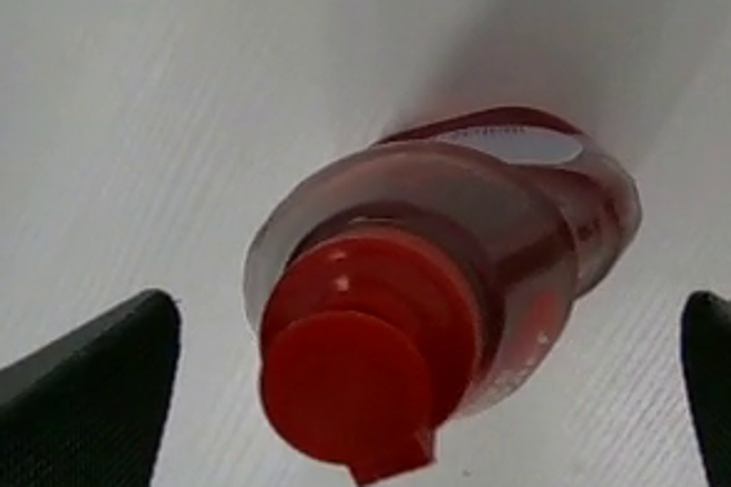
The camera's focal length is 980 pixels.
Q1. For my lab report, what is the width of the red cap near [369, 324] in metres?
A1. 0.027

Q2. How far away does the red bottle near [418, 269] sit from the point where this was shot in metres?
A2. 0.121

